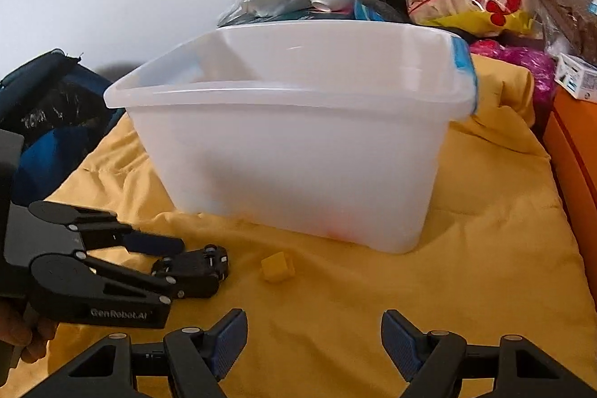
Between the bin at 301,160 and the small yellow block at 279,267, the tinier object in reality is the small yellow block.
In distance from the camera, the small yellow block at 279,267 compared with the dark blue bag at 49,115 is closer.
Toward the car at 198,271, the bin at 301,160 must move in the image in this vertical direction: down.
Pushing the car at 198,271 to the dark blue bag at 49,115 moves it, in depth from the camera, farther
depth from camera, the bin at 301,160 vs the dark blue bag at 49,115: closer
The car at 198,271 lies, in relation to the bin at 301,160, on the left side of it in the image.
